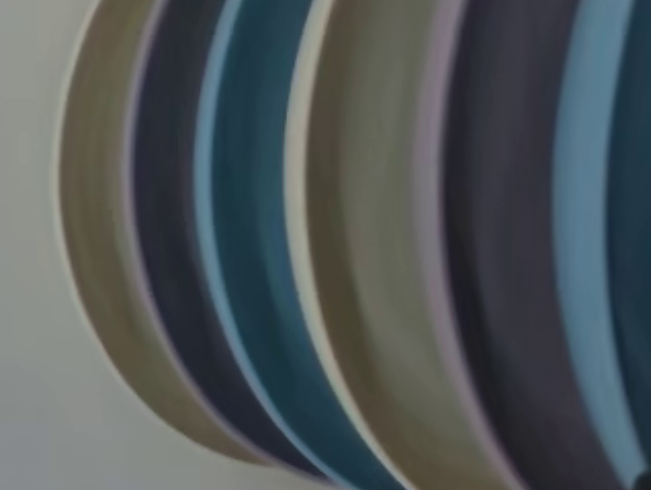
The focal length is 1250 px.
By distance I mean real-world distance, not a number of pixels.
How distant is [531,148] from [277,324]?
8.8 centimetres

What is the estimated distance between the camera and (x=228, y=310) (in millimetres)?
297

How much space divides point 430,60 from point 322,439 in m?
0.109

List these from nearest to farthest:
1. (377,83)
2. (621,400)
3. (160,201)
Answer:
(621,400)
(377,83)
(160,201)

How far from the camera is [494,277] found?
23.7 cm

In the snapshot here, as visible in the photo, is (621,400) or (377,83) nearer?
(621,400)

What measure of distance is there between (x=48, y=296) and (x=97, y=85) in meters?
0.100

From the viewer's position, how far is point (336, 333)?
0.271m

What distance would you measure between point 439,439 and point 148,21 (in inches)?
5.24

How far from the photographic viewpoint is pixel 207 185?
0.961 feet

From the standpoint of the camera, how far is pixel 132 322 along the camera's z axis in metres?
0.346

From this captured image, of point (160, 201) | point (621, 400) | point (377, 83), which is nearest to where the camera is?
point (621, 400)

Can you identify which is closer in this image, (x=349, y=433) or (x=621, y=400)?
(x=621, y=400)

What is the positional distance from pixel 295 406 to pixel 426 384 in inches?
1.91

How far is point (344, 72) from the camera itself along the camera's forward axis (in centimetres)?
26.5

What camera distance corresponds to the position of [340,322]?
271 millimetres

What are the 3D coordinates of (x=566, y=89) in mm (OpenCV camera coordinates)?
(42, -27, 223)

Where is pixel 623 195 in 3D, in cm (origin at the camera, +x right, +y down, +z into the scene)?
(4.9, -0.8, 21.0)

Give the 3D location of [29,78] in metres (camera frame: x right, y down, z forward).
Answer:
(-0.097, -0.055, 0.409)

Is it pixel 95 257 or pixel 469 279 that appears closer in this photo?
pixel 469 279

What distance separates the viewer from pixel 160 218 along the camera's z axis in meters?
0.317

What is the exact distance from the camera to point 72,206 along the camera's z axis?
347 millimetres

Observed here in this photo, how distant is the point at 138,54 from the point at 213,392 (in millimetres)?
91
